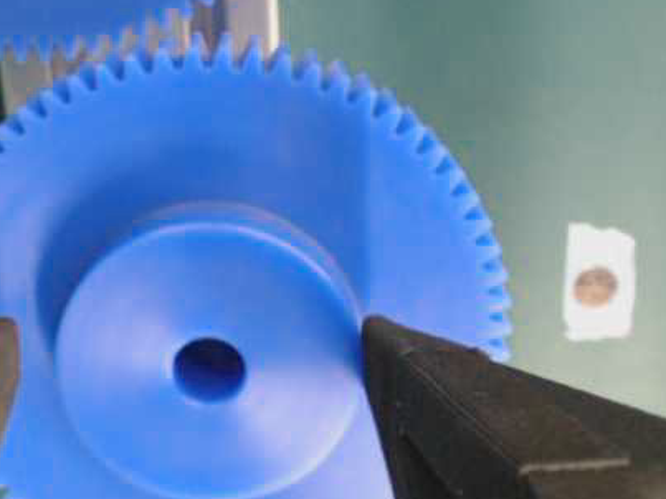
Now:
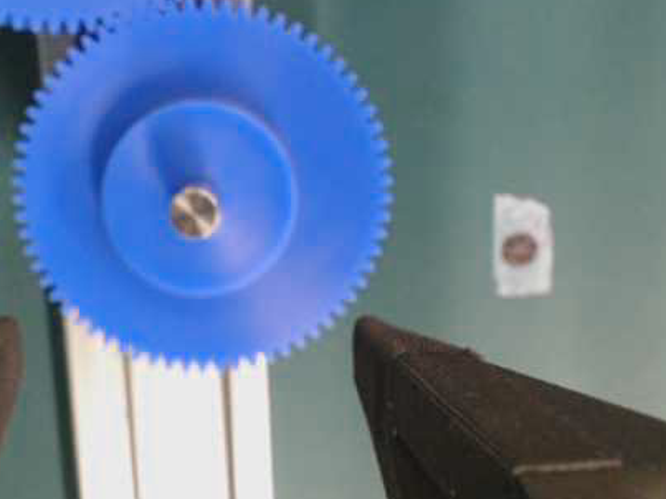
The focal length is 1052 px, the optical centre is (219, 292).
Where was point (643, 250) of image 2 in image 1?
out of view
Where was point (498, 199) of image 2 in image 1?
[572, 229]
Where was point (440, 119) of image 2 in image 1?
[506, 135]
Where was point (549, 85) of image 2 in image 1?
[643, 91]
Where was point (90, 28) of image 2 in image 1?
[67, 58]
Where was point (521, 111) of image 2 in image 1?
[606, 123]
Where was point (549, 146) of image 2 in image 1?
[639, 165]
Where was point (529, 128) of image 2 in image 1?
[615, 143]
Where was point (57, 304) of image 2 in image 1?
hidden
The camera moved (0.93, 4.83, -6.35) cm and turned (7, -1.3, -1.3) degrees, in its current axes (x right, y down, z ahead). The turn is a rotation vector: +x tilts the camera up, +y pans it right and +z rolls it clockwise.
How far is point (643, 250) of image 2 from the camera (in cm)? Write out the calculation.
In image 1: out of view, so can't triangulate
Depth ≈ 33.6 cm
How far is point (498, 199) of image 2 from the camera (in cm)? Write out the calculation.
In image 1: (572, 229)
Lens distortion: small
Without the rotation = (572, 229) rotated by (-7, 1.3, 1.3) degrees = (599, 366)
Shift in y = 366 - 199 = 167 px
Pixels from centre = 366 - 292 = 74 px
Depth = (focal length × move down - pixels from centre × move ahead) / shift = (1052 × 4.83 - 74 × (-6.35)) / 167 = (5081.16 - (-469.9)) / 167 = 5551.06 / 167 = 33.2 cm
